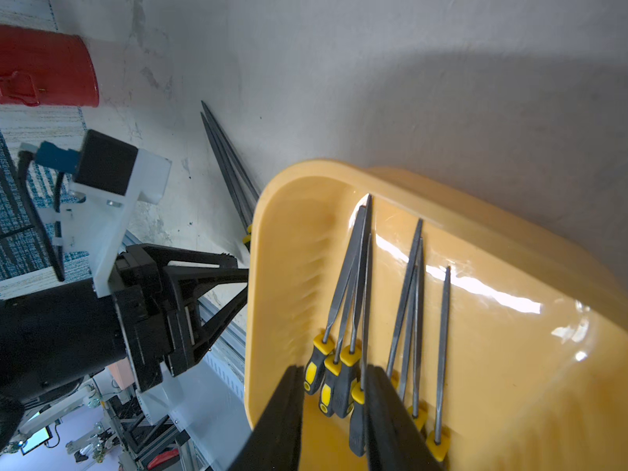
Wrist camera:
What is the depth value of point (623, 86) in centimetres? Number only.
8.2
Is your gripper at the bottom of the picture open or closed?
Open, with a gap between the fingers.
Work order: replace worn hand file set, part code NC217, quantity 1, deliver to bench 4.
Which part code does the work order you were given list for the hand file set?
The work order lists part code NC217.
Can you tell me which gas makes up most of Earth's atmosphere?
Nitrogen
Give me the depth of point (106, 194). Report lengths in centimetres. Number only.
16.9
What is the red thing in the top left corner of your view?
It is a red cylindrical container with what looks like a handle or clasp on its side.
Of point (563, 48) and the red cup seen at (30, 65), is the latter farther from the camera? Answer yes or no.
yes
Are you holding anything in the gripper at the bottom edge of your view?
No, I don't appear to be holding anything in that gripper.
